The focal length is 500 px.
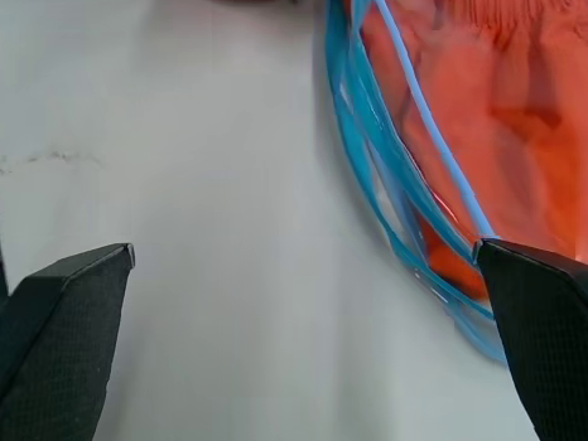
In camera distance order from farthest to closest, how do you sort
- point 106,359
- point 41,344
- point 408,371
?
point 408,371 > point 106,359 > point 41,344

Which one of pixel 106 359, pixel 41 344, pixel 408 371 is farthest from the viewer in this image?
pixel 408 371

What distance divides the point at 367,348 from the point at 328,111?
120 millimetres

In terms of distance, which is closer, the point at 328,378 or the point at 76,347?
the point at 76,347

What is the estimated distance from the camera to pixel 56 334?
0.222ft

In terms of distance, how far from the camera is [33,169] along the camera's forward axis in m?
0.216

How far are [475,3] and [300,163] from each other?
11.9 cm

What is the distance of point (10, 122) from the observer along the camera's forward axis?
0.750ft

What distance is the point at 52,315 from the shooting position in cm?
6.8

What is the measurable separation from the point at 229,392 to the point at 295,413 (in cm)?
2.5

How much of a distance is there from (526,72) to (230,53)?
14.4 centimetres

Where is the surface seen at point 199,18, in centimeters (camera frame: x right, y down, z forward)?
(-5.2, -11.1, 27.0)

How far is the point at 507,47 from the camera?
231mm

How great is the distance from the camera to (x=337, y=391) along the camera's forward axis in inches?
6.98

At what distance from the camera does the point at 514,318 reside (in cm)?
9.0

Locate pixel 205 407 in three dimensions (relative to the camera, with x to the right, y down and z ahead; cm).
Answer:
(-3.1, 6.6, 17.4)

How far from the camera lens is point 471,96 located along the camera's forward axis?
21.8 centimetres

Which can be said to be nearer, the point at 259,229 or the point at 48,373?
the point at 48,373

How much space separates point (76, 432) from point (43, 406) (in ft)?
0.039

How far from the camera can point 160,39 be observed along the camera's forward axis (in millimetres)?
262

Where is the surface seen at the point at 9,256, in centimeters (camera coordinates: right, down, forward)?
(-11.2, 1.4, 19.3)

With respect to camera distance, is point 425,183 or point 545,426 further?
point 425,183
